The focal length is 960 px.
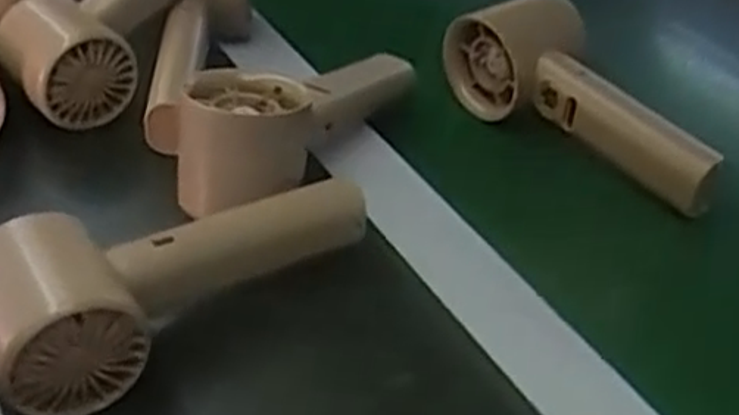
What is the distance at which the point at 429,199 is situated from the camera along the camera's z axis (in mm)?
450

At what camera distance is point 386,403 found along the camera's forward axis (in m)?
0.350

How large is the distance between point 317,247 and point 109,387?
104 millimetres

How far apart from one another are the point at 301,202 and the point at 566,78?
0.522ft

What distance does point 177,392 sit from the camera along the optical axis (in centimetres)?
36.4

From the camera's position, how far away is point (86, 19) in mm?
489

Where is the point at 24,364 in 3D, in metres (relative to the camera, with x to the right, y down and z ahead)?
(-0.116, 0.053, 0.322)

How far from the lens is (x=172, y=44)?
50.3 centimetres

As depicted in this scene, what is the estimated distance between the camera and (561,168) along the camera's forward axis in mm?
493

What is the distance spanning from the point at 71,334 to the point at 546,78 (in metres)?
0.267

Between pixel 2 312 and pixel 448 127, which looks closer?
pixel 2 312

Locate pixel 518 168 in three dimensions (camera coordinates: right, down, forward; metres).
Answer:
(0.079, -0.021, 0.507)

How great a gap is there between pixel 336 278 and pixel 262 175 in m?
0.100

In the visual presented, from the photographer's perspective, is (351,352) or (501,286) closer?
(351,352)

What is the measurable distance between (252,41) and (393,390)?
274 millimetres

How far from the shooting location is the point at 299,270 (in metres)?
0.401

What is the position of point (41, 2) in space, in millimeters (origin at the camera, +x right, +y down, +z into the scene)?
(-171, -107, 498)

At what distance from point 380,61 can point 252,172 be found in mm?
97

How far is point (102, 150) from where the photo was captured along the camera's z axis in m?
0.495

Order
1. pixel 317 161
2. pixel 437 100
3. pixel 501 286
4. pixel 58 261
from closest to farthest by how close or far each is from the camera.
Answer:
pixel 58 261
pixel 501 286
pixel 317 161
pixel 437 100

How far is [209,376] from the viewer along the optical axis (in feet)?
1.209

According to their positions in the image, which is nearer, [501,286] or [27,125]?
[501,286]

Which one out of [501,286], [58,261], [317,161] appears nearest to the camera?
[58,261]
